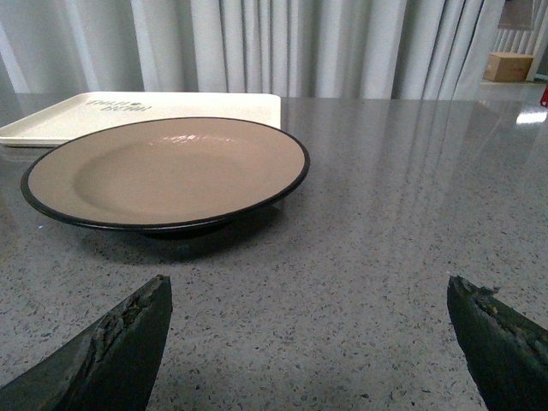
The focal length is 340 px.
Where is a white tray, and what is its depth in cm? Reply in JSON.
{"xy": [86, 113], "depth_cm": 57.1}
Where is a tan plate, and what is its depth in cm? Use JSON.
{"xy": [166, 175], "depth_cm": 31.9}
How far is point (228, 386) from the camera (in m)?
0.163
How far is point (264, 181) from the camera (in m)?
0.280
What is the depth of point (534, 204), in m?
0.328
